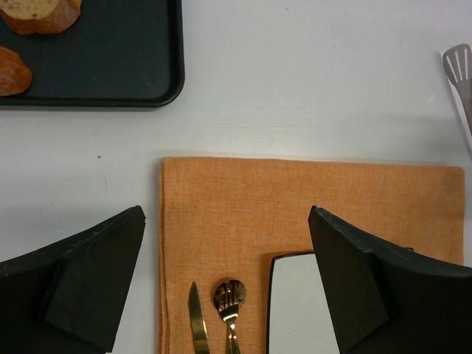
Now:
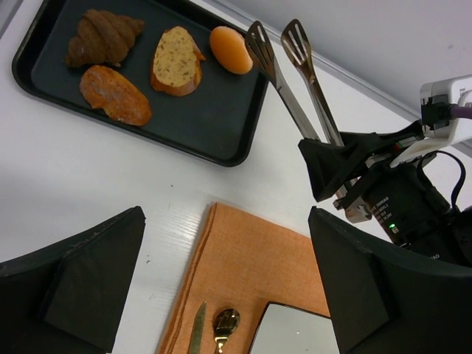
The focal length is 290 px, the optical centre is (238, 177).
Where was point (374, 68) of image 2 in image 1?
out of view
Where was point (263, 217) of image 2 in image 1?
[237, 154]
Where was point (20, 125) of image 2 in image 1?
out of view
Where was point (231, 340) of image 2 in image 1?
[243, 313]
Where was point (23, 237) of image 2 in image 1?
out of view
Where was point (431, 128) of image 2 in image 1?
moved
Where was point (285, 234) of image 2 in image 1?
[269, 167]
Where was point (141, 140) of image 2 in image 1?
[33, 112]
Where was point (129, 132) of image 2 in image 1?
[10, 107]
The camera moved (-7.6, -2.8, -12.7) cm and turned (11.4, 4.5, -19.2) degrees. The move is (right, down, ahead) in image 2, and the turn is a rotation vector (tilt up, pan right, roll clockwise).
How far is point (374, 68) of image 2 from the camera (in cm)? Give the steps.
In image 1: out of view, so can't triangulate
Depth by eye: about 60.7 cm
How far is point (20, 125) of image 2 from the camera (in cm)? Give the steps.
In image 1: out of view, so can't triangulate
Depth by eye: about 37.8 cm
